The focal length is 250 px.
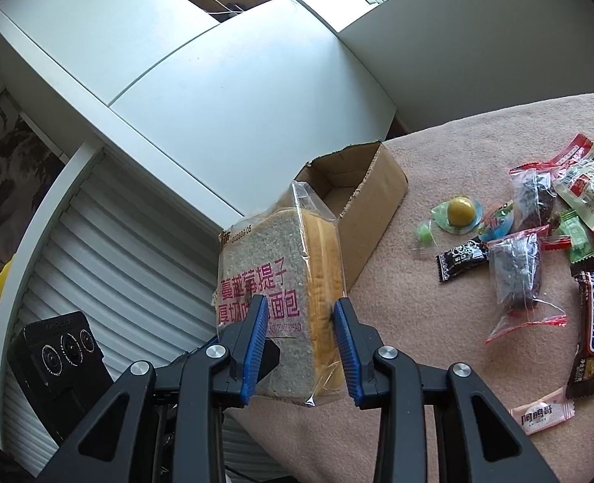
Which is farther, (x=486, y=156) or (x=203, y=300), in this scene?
(x=203, y=300)

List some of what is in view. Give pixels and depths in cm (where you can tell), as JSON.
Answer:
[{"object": "pink candy", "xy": [543, 416]}, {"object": "yellow jelly cup", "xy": [460, 212], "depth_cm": 18.7}, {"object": "red-edged packet", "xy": [588, 189]}, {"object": "pink tablecloth", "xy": [440, 350], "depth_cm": 14.6}]

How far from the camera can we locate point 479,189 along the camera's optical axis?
19.4 centimetres

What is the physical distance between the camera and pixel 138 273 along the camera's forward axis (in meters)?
0.428

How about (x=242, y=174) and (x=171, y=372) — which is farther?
(x=242, y=174)

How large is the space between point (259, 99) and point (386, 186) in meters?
0.334

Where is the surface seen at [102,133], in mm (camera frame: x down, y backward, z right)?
(-164, -275, -297)

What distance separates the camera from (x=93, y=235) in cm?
37.4

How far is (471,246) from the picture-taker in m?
0.168

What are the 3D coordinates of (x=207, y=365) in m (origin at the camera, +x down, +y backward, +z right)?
(0.039, -0.069, -0.028)

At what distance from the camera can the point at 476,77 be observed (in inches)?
17.95

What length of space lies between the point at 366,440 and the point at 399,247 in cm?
17.7

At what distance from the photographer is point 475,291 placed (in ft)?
0.494

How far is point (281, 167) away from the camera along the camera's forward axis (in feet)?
1.520

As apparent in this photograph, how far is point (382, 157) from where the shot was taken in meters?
0.242

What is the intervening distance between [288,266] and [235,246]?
0.052 metres

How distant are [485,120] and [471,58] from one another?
1.488 ft

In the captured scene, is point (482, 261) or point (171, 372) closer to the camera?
point (171, 372)
